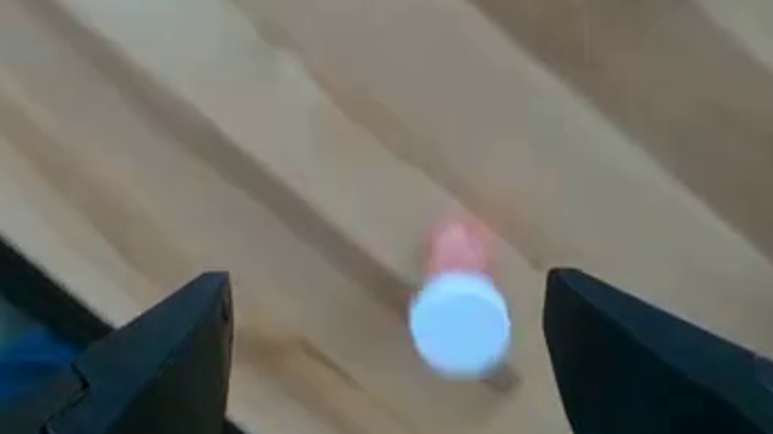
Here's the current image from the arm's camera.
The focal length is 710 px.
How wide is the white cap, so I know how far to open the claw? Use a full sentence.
Side to side, the width of the white cap is about 28 mm.

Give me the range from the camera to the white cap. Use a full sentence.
The distance between the lens and the white cap is 205 mm.

